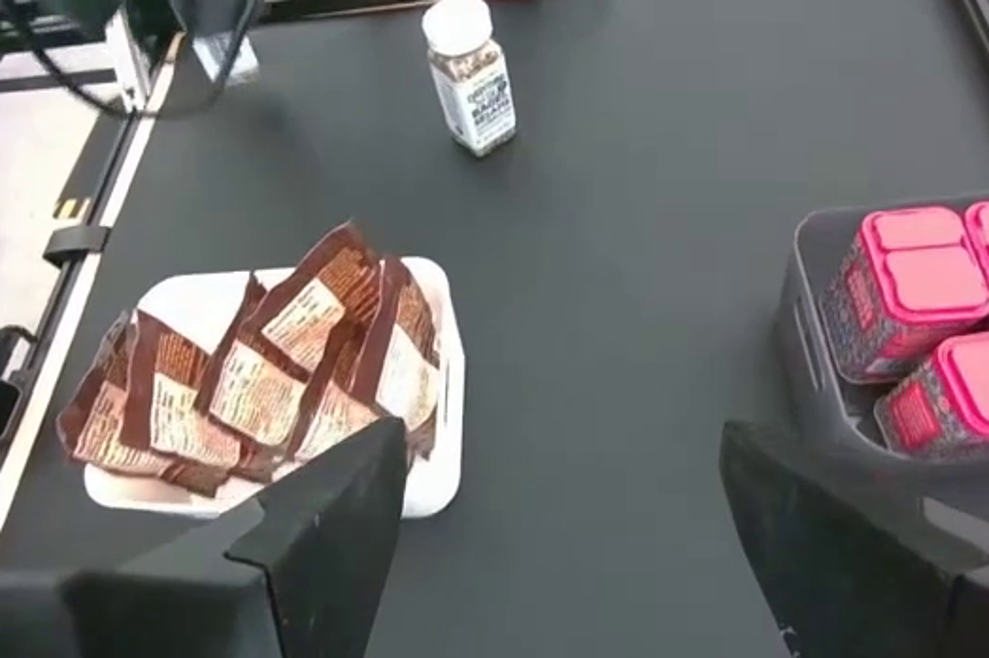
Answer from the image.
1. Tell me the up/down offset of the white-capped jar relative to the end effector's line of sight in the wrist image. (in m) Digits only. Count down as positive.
-0.106
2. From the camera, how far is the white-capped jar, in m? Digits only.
0.404
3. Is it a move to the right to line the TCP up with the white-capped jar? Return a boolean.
false
